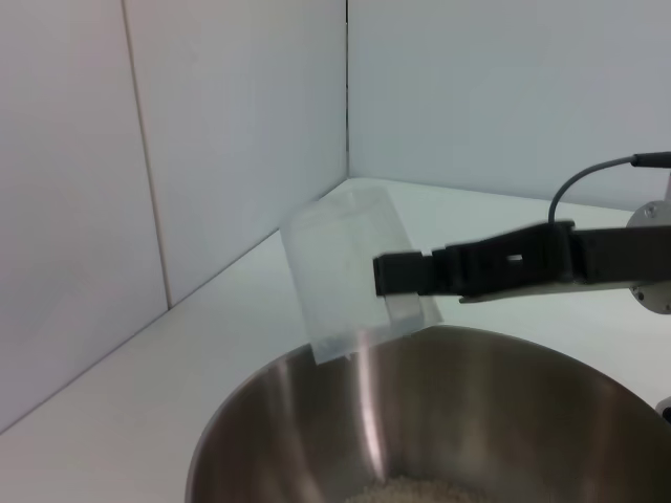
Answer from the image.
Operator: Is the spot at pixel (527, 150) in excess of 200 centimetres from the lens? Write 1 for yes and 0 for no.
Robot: 0
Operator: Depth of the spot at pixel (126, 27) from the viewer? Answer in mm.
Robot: 465 millimetres
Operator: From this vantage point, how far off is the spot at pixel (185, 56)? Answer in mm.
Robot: 530 millimetres
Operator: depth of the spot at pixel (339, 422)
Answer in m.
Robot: 0.369 metres
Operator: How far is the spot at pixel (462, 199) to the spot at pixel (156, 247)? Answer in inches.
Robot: 16.2 inches
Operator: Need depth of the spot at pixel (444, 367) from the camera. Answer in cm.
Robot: 37.4 centimetres
